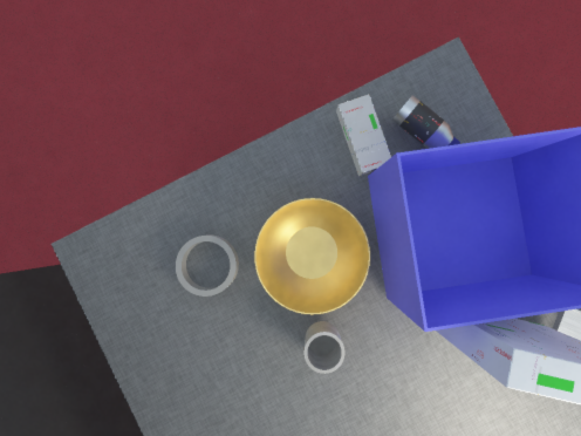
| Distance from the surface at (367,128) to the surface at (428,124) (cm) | 9.2 centimetres |
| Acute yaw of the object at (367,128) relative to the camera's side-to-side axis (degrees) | 71 degrees |
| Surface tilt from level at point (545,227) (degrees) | 90 degrees |
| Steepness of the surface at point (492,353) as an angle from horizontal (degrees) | 90 degrees |
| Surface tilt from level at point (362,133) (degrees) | 0 degrees |
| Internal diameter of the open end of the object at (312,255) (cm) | 16.4 centimetres |
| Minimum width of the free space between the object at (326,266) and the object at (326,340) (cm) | 2.6 centimetres |
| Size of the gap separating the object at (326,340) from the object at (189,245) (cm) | 14.2 centimetres |
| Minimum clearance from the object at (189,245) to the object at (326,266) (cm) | 4.3 centimetres |
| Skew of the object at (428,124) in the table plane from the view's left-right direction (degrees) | 40 degrees |
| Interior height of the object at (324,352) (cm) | 6.1 centimetres |
